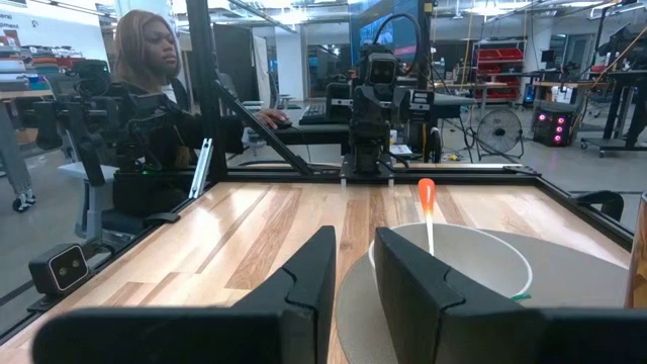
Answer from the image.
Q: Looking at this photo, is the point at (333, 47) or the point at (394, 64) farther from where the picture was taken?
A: The point at (333, 47).
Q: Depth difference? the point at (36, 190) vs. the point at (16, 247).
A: 1.01 m.
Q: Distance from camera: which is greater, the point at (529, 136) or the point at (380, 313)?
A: The point at (529, 136).
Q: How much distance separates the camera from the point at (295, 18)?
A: 4.33 m.
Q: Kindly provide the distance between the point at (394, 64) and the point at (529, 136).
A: 4.60 m.
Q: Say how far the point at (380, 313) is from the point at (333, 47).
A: 4.50 m.
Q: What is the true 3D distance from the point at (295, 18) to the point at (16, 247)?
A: 3.76 m.
